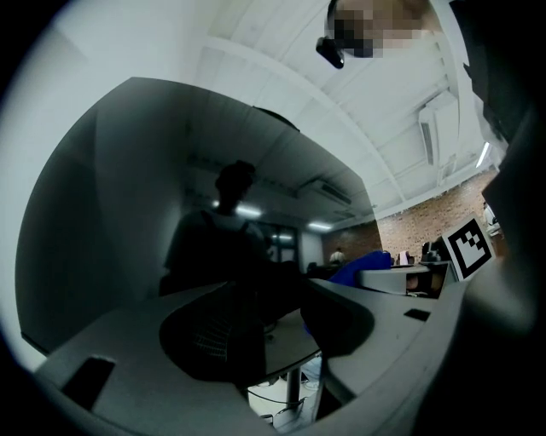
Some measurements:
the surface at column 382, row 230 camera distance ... 12 feet
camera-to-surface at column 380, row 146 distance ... 6 feet
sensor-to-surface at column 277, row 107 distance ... 4 feet
